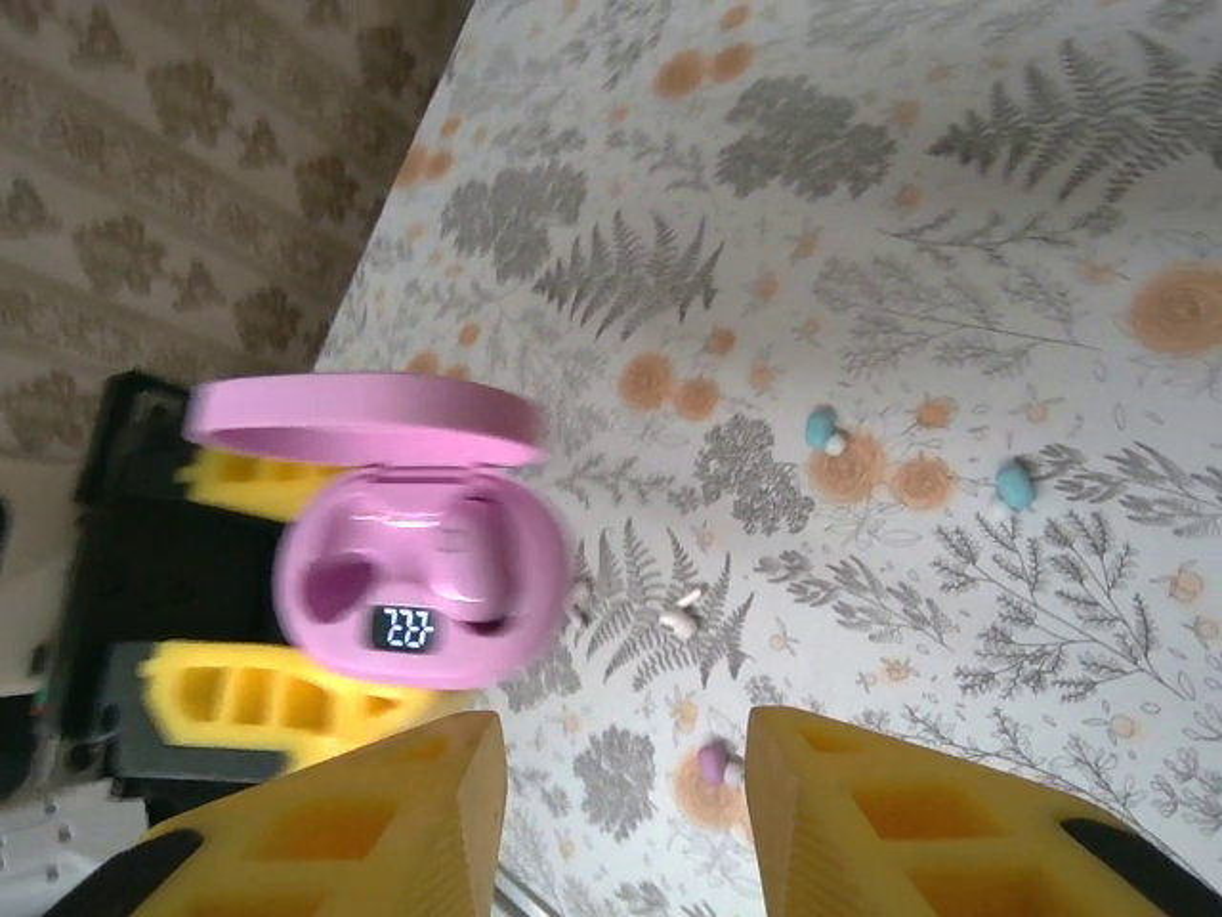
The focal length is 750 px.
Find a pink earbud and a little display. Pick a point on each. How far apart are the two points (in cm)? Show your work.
Pink earbud: at (468, 574), depth ≈ 12.7 cm
Little display: at (401, 629), depth ≈ 13.5 cm
Offset in the image plane ≈ 1.8 cm
Depth offset = 13.5 − 12.7 = 0.8 cm
Total distance = √(offset in the image plane² + depth offset²) = √(1.8² + 0.8²) = 2.0 cm
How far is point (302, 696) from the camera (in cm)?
14.6
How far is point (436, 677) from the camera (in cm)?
13.1
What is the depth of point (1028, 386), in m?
0.377
